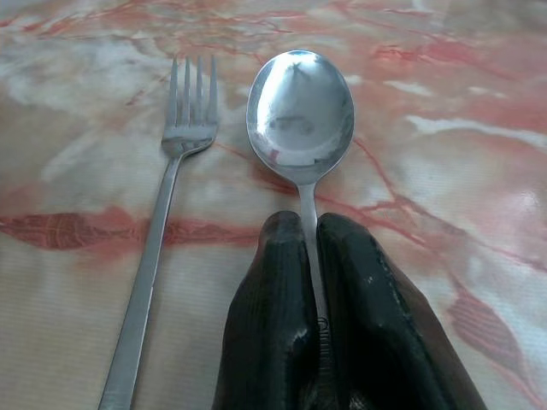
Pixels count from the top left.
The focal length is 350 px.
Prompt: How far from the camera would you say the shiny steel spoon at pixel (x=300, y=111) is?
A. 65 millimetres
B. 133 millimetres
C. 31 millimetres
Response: B

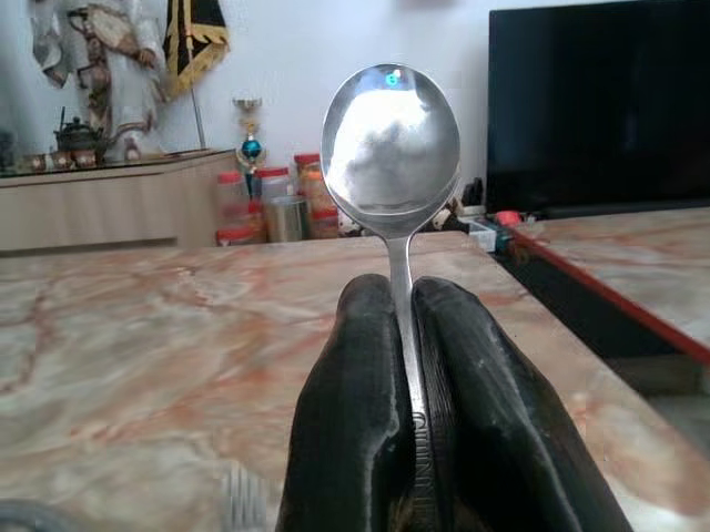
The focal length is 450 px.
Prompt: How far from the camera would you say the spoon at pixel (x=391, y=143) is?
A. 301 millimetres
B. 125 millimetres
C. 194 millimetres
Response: B

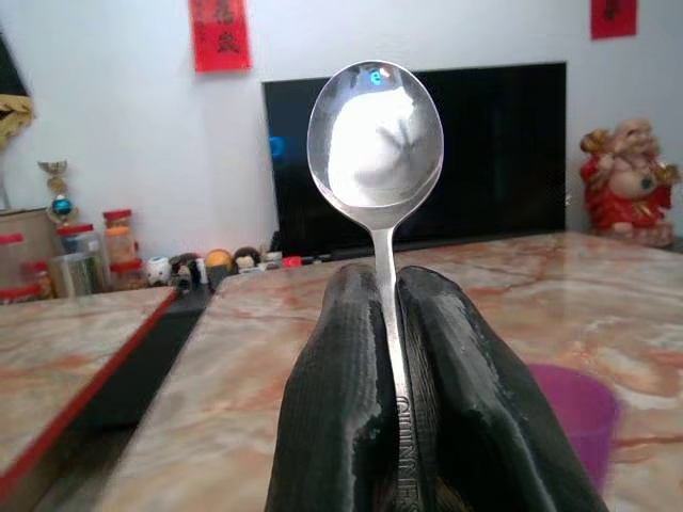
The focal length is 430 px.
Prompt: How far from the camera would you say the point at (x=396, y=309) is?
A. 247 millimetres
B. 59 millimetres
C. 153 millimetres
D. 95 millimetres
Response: D

